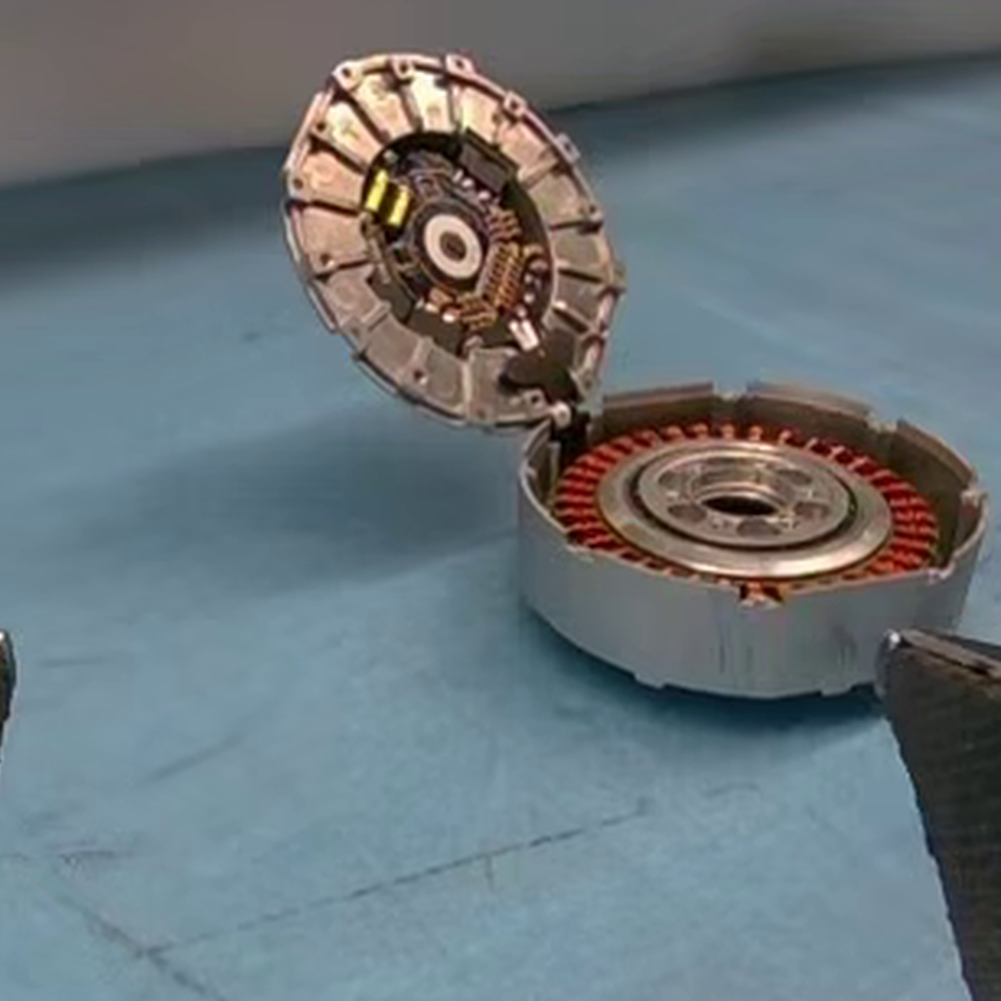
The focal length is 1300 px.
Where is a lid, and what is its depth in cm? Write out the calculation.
Pixel: (448, 246)
Opposite edges: (369, 61), (529, 421)
Apparent size = √((529 - 369)² + (421 - 61)²) = 394 px
Real size ≈ 9.2 cm
Depth = focal length · real size / apparent size = 1300 · 9.2 / 394 = 30.4 cm
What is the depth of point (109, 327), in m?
0.44
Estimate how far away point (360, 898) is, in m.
0.22
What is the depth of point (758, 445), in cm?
29.4
